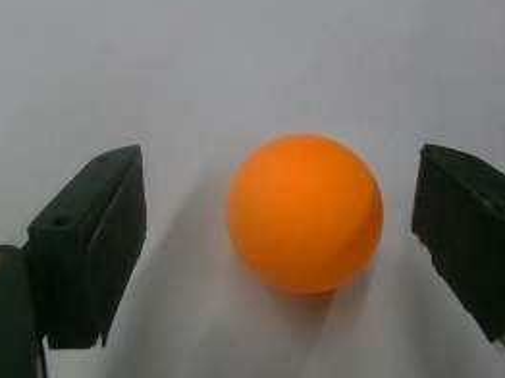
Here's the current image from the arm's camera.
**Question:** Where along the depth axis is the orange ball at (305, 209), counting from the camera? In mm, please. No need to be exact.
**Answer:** The depth is 92 mm.

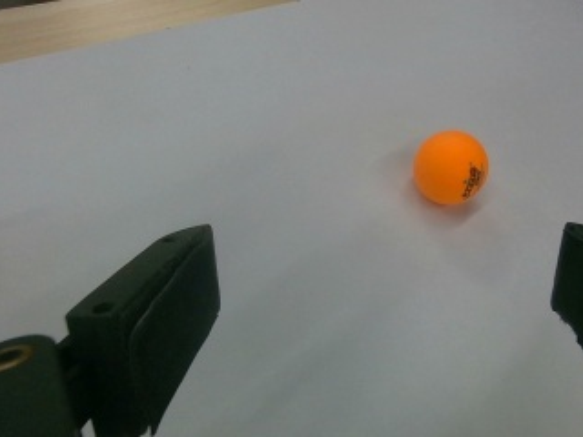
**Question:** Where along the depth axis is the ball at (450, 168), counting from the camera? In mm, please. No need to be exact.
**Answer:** The depth is 199 mm.

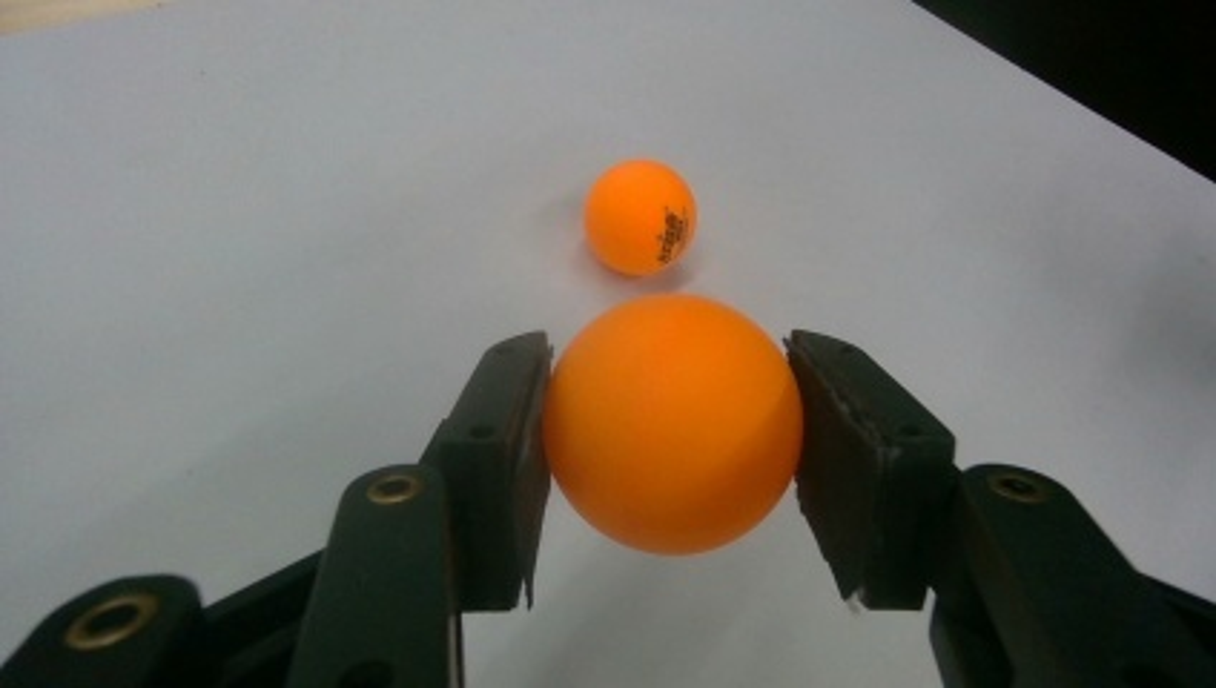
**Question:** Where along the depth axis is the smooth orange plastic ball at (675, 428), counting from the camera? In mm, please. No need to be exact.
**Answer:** The depth is 71 mm.

